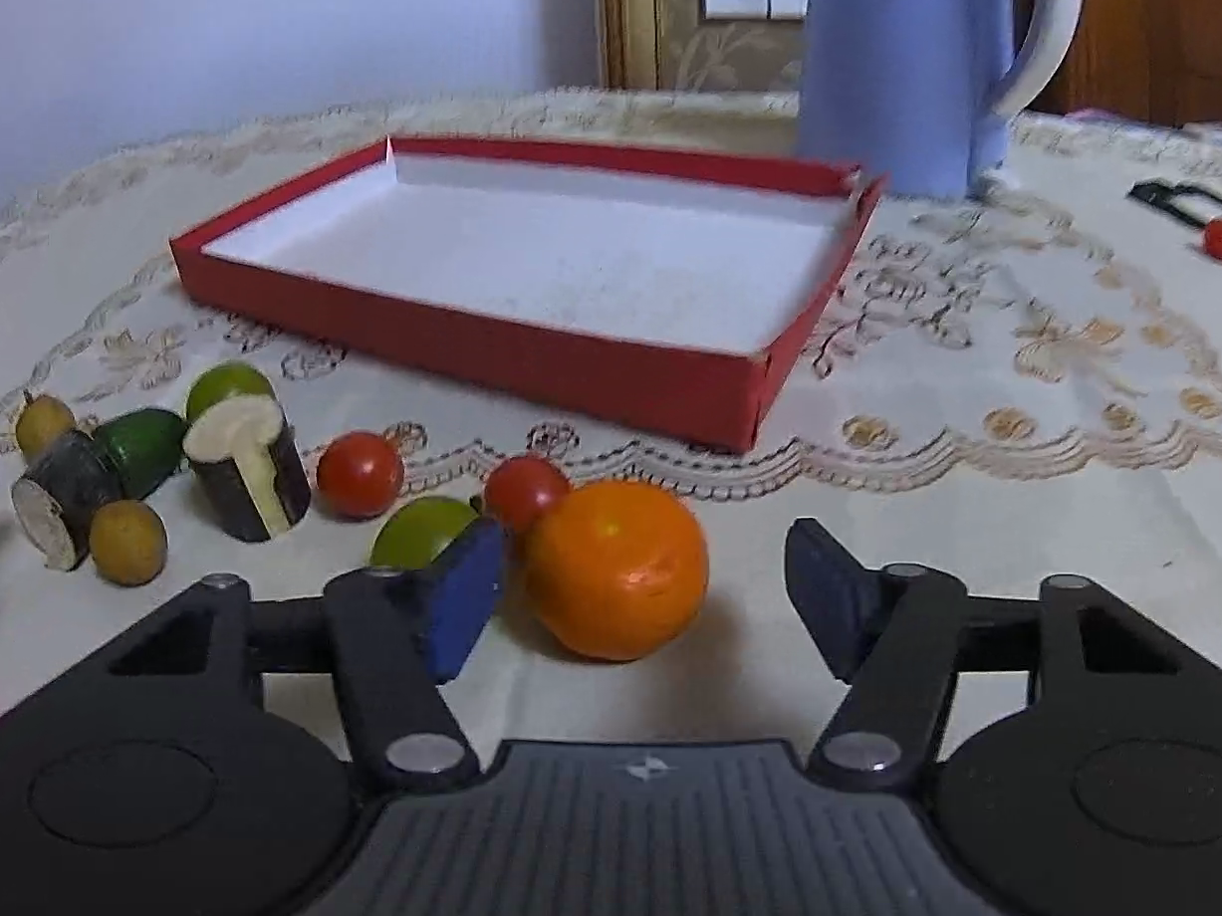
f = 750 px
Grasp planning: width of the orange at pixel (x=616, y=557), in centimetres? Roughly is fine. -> Probably around 4cm.
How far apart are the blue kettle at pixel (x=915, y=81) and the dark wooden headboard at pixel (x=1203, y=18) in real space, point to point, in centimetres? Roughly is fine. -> 101cm or so.
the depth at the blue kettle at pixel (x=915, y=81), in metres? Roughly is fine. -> Depth: 0.40m.
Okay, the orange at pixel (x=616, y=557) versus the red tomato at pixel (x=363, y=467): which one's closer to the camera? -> That's the orange.
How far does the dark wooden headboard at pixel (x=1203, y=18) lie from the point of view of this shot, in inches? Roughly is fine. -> Roughly 35in.
